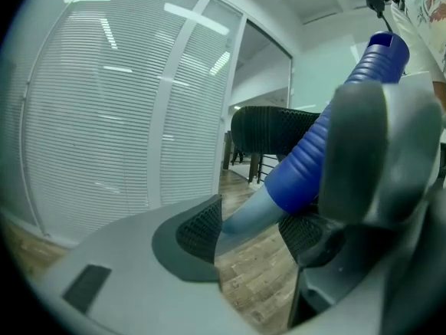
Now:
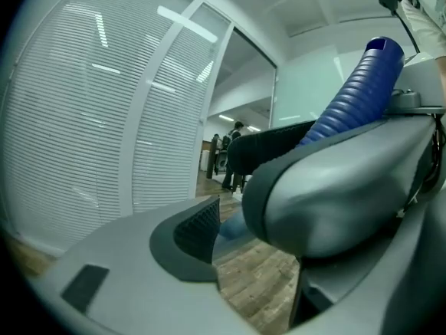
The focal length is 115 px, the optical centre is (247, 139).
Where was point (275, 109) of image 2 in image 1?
[291, 100]
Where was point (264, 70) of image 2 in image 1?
[279, 61]
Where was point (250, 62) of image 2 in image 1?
[262, 52]
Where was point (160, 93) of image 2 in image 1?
[181, 92]
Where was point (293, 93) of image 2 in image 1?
[310, 84]
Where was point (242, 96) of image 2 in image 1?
[256, 86]
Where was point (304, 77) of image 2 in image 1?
[321, 67]
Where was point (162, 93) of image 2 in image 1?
[183, 91]
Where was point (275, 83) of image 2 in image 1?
[291, 75]
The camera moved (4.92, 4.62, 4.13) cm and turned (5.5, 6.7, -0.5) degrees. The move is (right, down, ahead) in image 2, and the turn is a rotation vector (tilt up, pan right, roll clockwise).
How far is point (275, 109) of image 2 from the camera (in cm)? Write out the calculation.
Match in image 1: (291, 100)
Lens distortion: small
Corrected for the turn = (291, 100) rotated by (-5.5, -6.7, 0.5) degrees = (276, 113)
Parallax in y = 113 - 109 = 4 px, too small to triangulate
Depth ≈ 167.1 cm
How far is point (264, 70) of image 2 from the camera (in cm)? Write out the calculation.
Match in image 1: (279, 61)
Lens distortion: too large to triangulate
Depth ≈ 270.1 cm
